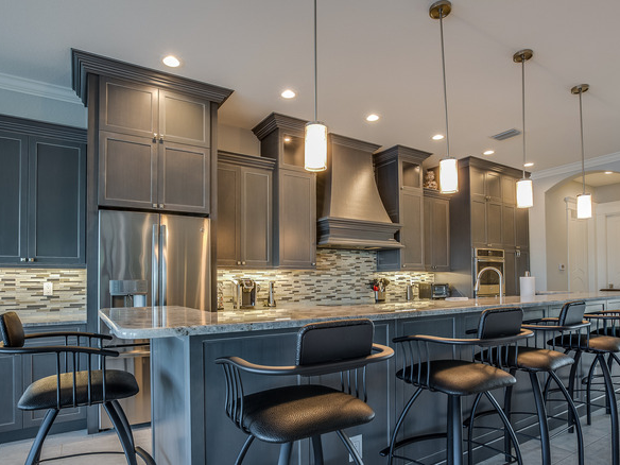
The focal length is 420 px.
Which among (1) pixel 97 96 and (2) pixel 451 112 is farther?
(2) pixel 451 112

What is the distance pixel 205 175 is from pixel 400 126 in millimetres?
2230

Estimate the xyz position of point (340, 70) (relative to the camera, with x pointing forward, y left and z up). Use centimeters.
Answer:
(329, -24, 127)

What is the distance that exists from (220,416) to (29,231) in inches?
98.5

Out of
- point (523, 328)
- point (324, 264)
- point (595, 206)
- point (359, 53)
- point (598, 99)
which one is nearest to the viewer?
point (523, 328)

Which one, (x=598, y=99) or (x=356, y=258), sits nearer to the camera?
(x=598, y=99)

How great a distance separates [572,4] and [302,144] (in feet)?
8.69

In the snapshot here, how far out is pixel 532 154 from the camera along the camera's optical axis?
564 centimetres

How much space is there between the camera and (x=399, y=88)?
3623 millimetres

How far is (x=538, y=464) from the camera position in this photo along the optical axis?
95.7 inches

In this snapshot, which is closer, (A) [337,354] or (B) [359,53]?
(A) [337,354]

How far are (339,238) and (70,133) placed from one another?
8.69ft

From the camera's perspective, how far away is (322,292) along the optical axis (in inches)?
197

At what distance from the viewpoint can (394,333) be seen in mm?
2084

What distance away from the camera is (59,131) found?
3327 mm

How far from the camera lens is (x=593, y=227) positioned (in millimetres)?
7535

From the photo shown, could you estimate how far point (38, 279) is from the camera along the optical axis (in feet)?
11.2

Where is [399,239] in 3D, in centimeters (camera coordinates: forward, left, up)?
(522, -111, -8)

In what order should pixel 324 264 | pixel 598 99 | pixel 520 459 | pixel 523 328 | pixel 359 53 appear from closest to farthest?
pixel 520 459 < pixel 523 328 < pixel 359 53 < pixel 598 99 < pixel 324 264

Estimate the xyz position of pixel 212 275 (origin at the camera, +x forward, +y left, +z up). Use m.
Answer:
(3.49, 0.81, -0.36)

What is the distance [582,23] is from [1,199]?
424cm

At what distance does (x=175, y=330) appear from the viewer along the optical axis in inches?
54.8

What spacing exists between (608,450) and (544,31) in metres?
2.77
